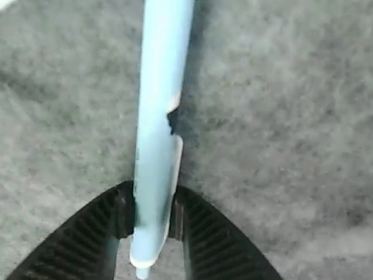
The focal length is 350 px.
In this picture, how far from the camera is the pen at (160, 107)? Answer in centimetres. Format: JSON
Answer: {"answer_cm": 9.6}
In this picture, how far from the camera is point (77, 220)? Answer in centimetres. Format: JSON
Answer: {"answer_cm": 10.1}
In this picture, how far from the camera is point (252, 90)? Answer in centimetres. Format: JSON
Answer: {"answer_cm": 9.9}
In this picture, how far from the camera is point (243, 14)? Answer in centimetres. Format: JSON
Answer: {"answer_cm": 8.9}
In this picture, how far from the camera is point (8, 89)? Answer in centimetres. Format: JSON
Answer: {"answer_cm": 10.1}
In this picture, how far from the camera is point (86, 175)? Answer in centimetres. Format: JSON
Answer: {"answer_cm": 11.6}
